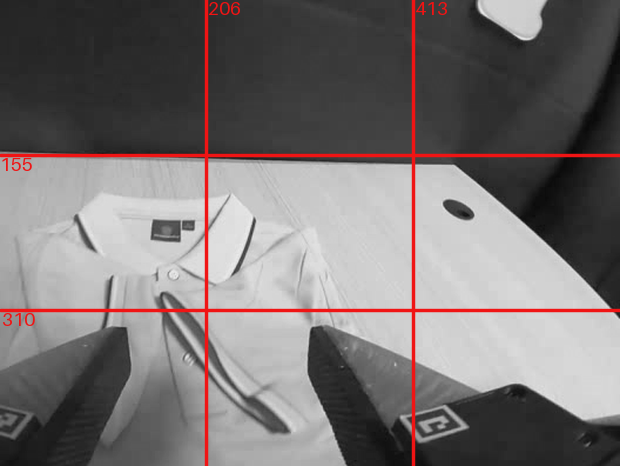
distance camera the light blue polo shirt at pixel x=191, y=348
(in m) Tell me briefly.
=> It's roughly 0.237m from the lens.
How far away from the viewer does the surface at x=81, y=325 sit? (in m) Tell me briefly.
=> Depth: 0.218m.
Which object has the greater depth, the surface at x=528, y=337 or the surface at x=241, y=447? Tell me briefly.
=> The surface at x=528, y=337 is deeper.
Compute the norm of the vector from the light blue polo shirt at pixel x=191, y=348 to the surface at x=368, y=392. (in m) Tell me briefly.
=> roughly 0.163m
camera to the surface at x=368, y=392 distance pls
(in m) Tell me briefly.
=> That's 0.109m.
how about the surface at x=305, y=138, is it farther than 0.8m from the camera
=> nope
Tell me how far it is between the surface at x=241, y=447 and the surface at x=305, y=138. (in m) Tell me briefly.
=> Close to 0.382m.
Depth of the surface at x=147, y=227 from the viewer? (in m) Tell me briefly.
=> Somewhere near 0.321m.
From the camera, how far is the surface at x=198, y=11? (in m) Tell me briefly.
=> Estimated at 0.260m.
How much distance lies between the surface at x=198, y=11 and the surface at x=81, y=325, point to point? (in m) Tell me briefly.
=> Best guess: 0.298m.
